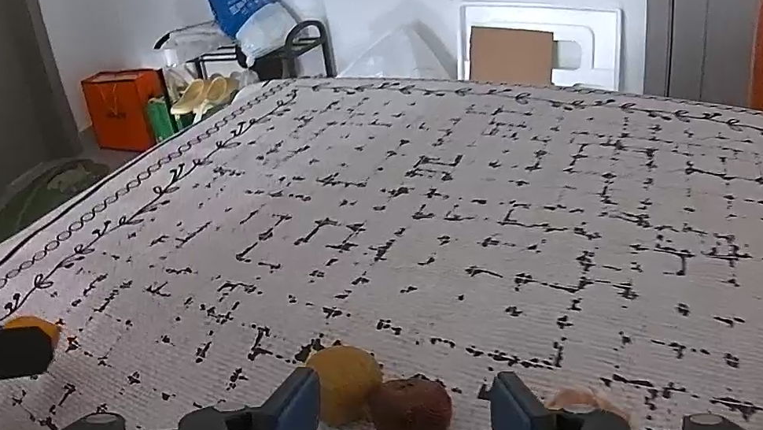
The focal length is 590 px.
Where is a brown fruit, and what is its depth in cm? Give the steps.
Position in the image: (410, 412)
Endpoints: (372, 420), (451, 406)
Size in the image = sqrt((451 - 372)^2 + (420 - 406)^2) = 80 px
Physical size: about 2.5 cm
Distance from the camera = focal length * physical size / size in the image = 590 * 2.5 / 80 = 18.4 cm
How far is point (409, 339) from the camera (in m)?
0.217
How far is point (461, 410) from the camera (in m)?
0.191
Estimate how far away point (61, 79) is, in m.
2.286
